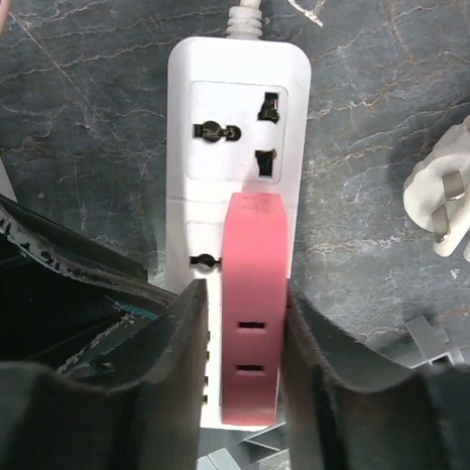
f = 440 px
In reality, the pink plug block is 17 mm wide.
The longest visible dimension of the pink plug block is 68 mm.
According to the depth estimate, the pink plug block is 113 mm from the camera.
